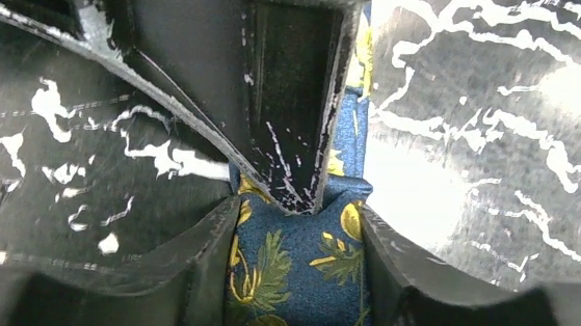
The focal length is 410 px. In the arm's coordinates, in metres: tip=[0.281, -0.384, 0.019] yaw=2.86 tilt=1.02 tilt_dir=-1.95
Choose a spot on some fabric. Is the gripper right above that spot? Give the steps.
Fabric: at (298, 313)
Going straight down, the gripper lands at: (300, 211)
Gap right in the picture ≈ -0.006 m
Gap up in the picture ≈ -0.029 m
Picture right, in the arm's axes = (cos(yaw), sin(yaw)) = (cos(2.86), sin(2.86)) = (-0.961, 0.278)
Picture up, in the arm's axes = (-sin(yaw), cos(yaw)) = (-0.278, -0.961)
Move = gap right · picture right + gap up · picture up = -0.006 · (-0.961, 0.278) + (-0.029) · (-0.278, -0.961) = (0.014, 0.026) m
Target = tip + move = (0.281, -0.384) + (0.014, 0.026) = (0.295, -0.358) m
Length of the move = √(0.014² + 0.026²) = 0.030 m
Lined up (within 0.02 m)? 0.030 ≥ 0.02, so no
